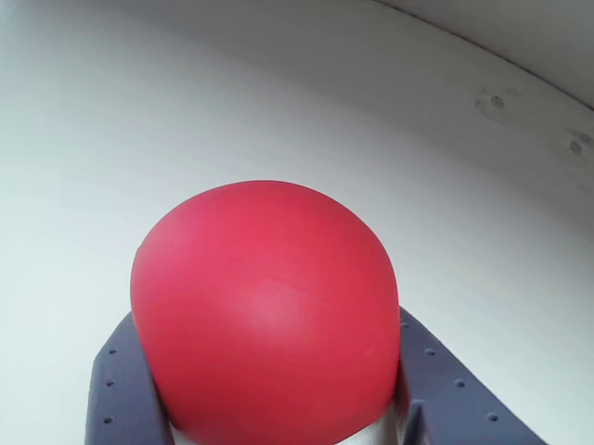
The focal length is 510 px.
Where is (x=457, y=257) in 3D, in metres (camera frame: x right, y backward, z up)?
(0.036, -0.145, -0.011)

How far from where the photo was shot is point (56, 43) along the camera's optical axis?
19.4cm

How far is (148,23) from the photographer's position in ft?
0.636

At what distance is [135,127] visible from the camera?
0.537 ft

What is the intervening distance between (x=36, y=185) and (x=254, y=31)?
104 mm

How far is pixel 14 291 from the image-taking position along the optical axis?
0.437ft

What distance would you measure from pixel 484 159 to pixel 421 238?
0.122ft

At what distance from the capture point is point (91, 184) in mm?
154

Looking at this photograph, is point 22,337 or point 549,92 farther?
point 549,92

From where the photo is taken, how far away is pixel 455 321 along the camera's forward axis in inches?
5.28

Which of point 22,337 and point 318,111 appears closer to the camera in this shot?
point 22,337

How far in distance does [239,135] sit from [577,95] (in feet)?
0.423

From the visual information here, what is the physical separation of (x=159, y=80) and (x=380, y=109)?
83 mm

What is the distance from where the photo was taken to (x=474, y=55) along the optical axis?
18.5 cm

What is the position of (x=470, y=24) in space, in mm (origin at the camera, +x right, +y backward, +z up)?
(53, -180, 77)

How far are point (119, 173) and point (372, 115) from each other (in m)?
0.087

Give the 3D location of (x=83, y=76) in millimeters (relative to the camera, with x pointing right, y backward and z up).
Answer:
(-103, -178, 59)

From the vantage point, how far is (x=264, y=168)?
156 millimetres

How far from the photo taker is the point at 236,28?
0.623ft

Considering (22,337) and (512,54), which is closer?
(22,337)

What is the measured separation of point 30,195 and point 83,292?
0.162 ft
